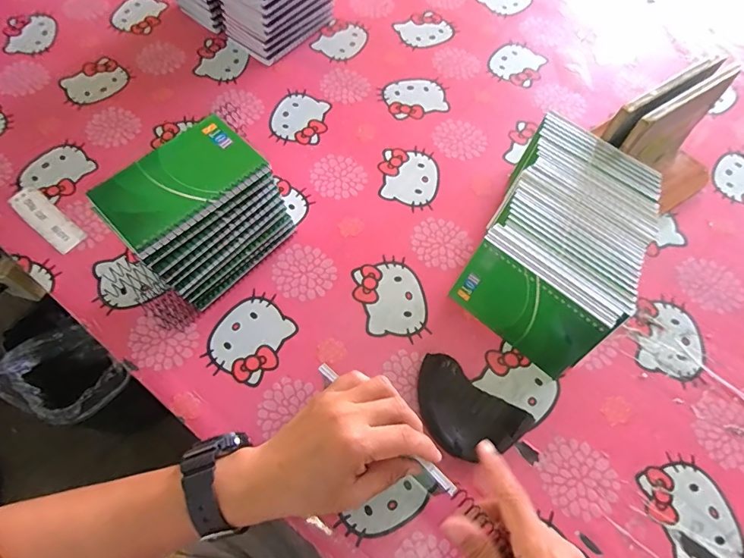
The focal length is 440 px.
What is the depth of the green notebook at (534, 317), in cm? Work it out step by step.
Edges: (464, 268), (592, 350)
True size ≈ 14.4 cm
Size in the image = √((592 - 464)² + (350 - 268)²) = 152 px
Depth = focal length · true size / size in the image = 440 · 14.4 / 152 = 41.7 cm
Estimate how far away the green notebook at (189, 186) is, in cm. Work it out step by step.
Edges: (112, 229), (244, 140)
True size ≈ 13.6 cm
Size in the image = √((244 - 112)² + (229 - 140)²) = 159 px
Depth = focal length · true size / size in the image = 440 · 13.6 / 159 = 37.6 cm
